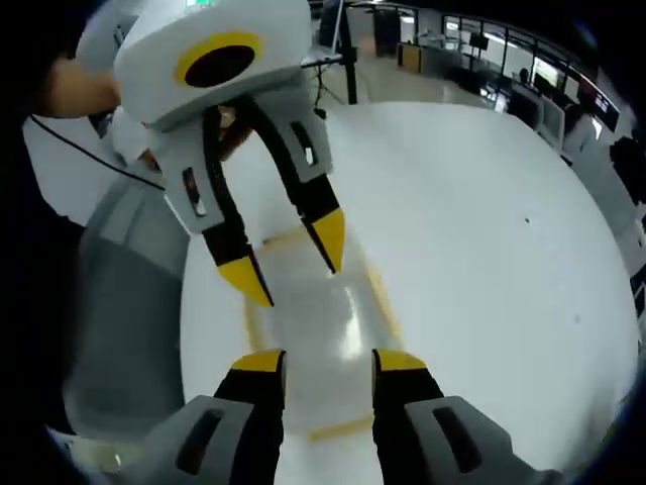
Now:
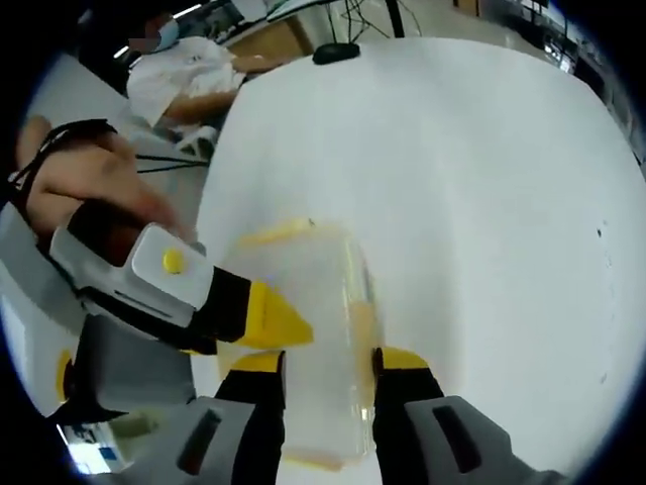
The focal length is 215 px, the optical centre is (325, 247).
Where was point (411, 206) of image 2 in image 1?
[379, 222]
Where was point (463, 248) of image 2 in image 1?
[422, 243]
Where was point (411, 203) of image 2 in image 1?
[379, 221]
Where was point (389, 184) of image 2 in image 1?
[361, 210]
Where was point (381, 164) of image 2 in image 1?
[353, 198]
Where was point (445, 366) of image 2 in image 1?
[435, 326]
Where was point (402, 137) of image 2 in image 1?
[365, 179]
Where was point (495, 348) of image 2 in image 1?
[468, 305]
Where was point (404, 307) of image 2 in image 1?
[390, 289]
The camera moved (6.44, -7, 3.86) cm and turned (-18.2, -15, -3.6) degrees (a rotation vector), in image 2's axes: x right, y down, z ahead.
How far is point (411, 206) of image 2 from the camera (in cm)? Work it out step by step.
In image 1: (379, 222)
Lens distortion: small
With the camera's turn undone = (379, 222) rotated by (18.2, 15, 3.6) degrees = (459, 146)
Parallax in y = 146 − 206 = -60 px
Pixels from centre = 146 − 247 = -101 px
Depth = (focal length × move down − pixels from centre × move ahead) / parallax = (215 × (-7) − (-101) × 3.86) / (-60) = (-1505 − (-389.86)) / (-60) = -1115.14 / (-60) = 18.6 cm
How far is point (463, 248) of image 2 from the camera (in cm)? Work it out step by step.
In image 1: (422, 243)
Lens distortion: too large to triangulate
Depth by eye ≈ 16.6 cm
